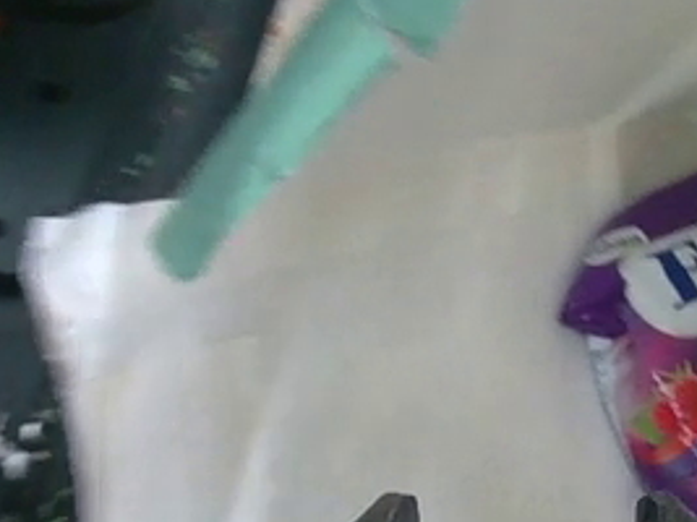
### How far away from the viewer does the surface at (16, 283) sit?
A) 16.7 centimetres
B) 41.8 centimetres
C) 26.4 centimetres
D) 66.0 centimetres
C)

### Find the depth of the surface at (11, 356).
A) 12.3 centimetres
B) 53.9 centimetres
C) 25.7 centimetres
C)

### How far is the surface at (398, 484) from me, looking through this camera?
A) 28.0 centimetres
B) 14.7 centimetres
A)

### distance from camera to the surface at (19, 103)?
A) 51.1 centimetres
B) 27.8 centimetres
B)

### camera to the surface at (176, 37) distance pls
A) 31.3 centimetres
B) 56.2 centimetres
A)

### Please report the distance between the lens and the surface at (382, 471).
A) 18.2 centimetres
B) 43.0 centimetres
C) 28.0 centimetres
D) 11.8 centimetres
C)

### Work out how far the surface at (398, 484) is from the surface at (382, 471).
0.6 centimetres

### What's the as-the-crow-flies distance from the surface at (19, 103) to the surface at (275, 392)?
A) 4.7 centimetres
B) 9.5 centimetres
B)

